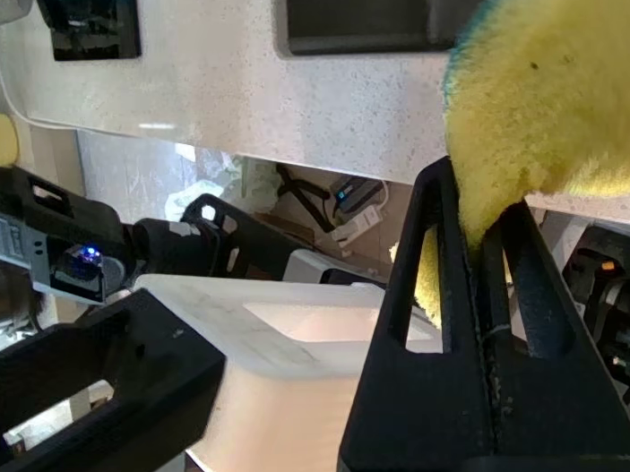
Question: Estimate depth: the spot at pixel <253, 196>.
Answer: I'd say 212 centimetres.

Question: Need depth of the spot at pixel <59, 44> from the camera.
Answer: The spot at pixel <59, 44> sits about 100 centimetres away.

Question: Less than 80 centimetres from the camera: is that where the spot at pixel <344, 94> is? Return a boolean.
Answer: true

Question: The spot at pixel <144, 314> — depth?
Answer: It's 34 centimetres away.

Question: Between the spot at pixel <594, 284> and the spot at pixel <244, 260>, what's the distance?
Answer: Around 71 centimetres, point to point.

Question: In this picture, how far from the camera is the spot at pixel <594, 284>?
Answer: It's roughly 104 centimetres from the lens.

